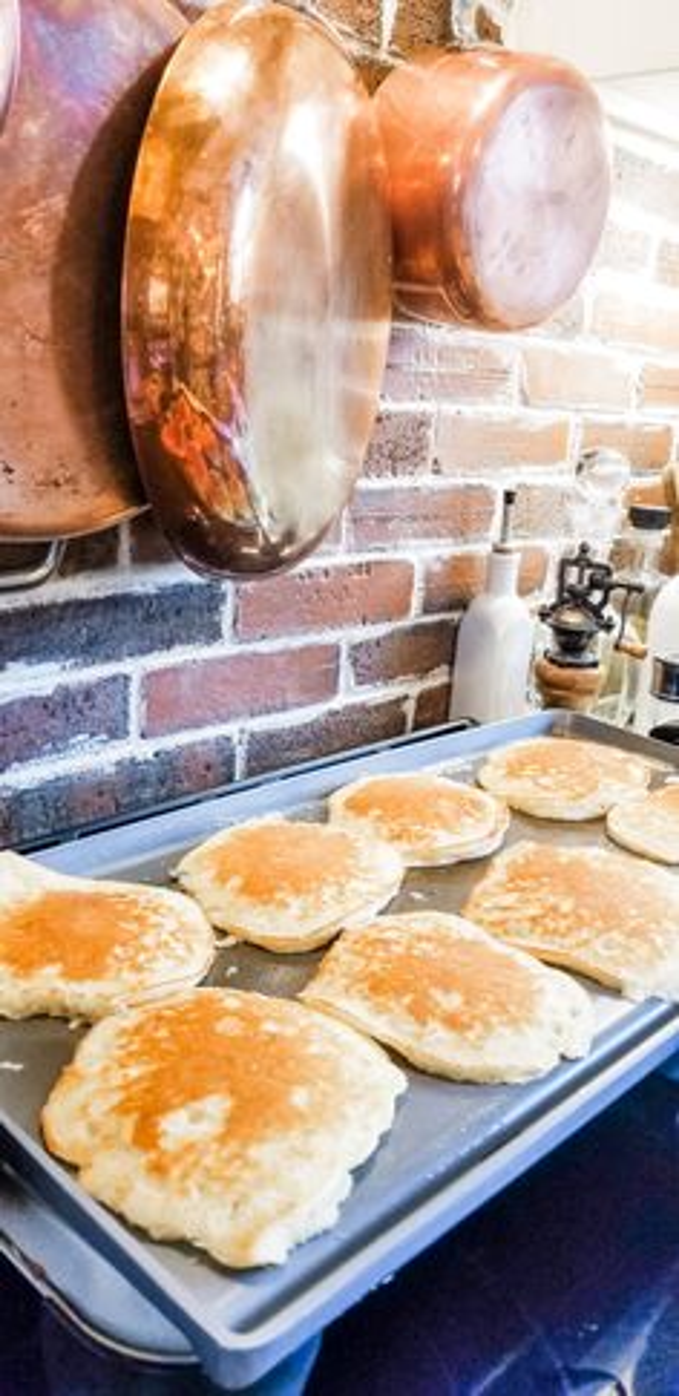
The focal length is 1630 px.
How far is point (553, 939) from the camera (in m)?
1.074
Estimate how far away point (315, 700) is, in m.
1.342
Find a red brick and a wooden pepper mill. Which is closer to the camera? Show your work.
Red brick: at (237, 686), depth ≈ 126.9 cm
Wooden pepper mill: at (579, 631), depth ≈ 140.8 cm
Depths: 126.9 < 140.8
Closer to the camera: red brick
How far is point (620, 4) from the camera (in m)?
1.277
